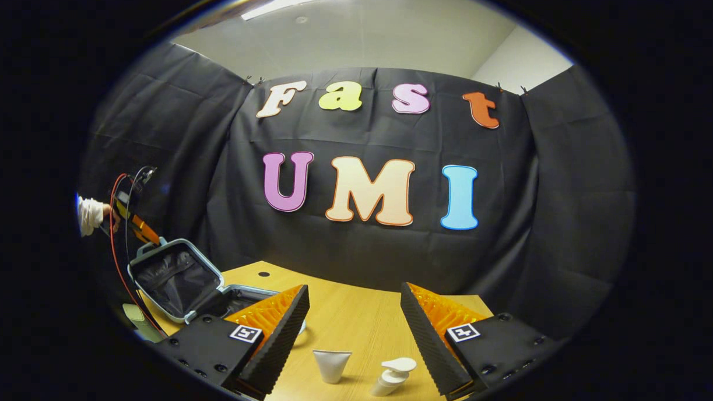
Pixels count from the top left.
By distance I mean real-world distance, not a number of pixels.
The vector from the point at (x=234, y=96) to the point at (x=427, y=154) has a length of 149.6 cm.
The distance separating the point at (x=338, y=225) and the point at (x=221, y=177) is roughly 84.1 cm.
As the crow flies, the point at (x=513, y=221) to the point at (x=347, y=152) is 88.3 cm.
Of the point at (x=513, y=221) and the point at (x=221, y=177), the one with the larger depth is the point at (x=221, y=177).
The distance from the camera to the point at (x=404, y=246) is 73.5 cm.
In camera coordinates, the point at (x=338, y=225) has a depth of 79.9 cm.
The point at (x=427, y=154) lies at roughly 79.5 cm from the camera.
